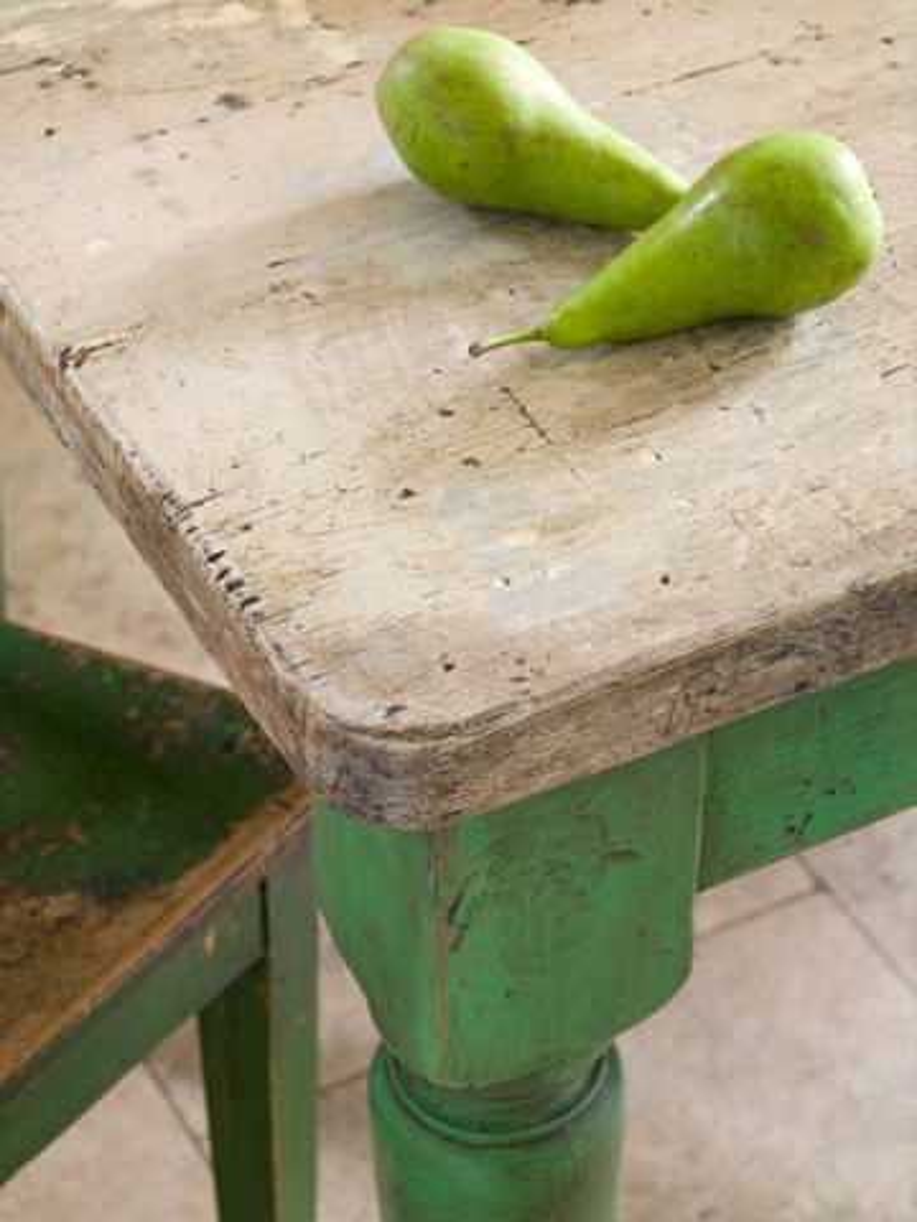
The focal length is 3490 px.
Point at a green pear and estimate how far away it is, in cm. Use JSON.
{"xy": [732, 250], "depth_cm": 101.4}
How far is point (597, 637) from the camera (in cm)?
91.9
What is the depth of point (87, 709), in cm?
130.3
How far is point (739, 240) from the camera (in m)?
1.014
